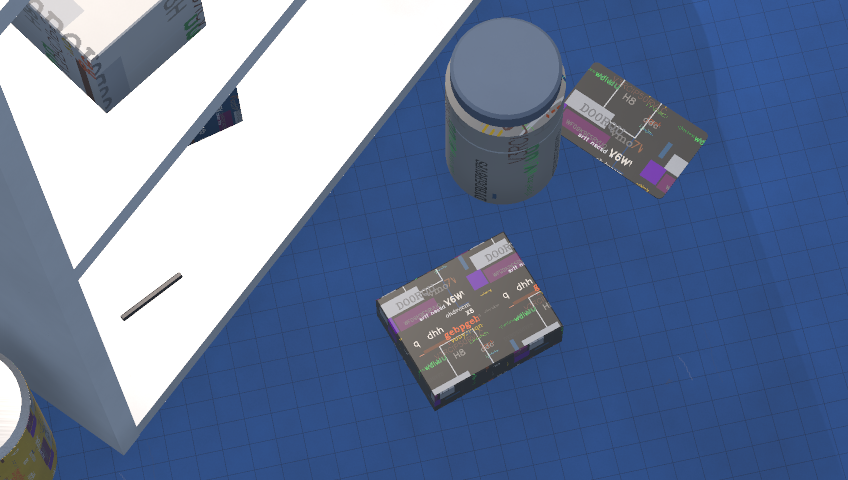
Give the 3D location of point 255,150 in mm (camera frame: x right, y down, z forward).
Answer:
(-103, -55, 1522)

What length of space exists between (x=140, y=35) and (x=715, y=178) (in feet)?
1.485

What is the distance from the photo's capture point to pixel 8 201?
3.634 ft

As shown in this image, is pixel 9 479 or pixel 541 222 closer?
pixel 9 479

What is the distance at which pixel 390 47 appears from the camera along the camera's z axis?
1546mm

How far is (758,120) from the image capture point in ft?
5.062

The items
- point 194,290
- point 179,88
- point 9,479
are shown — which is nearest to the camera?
point 179,88

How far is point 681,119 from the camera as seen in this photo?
5.061 ft

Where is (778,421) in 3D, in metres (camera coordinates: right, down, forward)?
(0.209, 0.107, 1.472)

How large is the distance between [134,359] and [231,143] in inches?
5.86

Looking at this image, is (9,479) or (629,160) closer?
(9,479)

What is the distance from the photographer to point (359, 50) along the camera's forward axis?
154.6cm

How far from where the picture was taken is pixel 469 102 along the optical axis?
1.409 metres

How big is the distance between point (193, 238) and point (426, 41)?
19.2 cm

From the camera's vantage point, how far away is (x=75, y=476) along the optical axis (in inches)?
57.64

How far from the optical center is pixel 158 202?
1.510m

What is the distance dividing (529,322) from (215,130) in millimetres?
228
